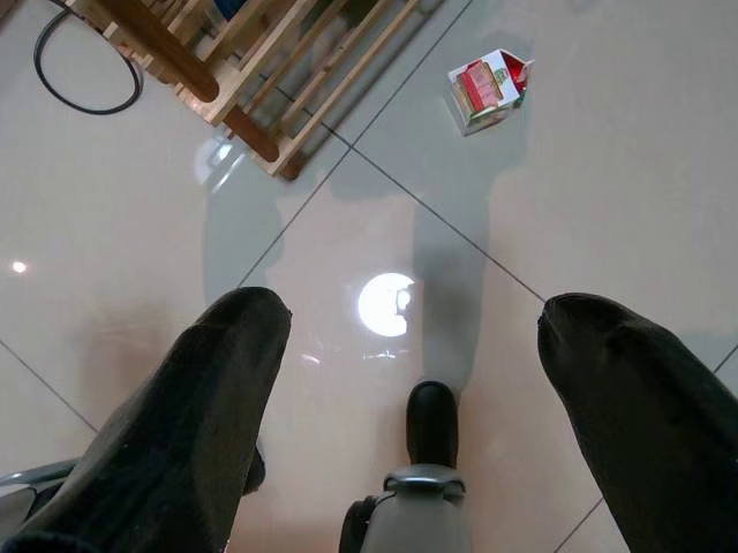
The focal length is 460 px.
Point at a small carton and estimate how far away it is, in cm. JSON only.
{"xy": [488, 86], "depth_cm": 59.8}
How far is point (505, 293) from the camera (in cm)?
65.3
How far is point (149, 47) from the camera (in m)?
0.330
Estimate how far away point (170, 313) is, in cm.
70.4
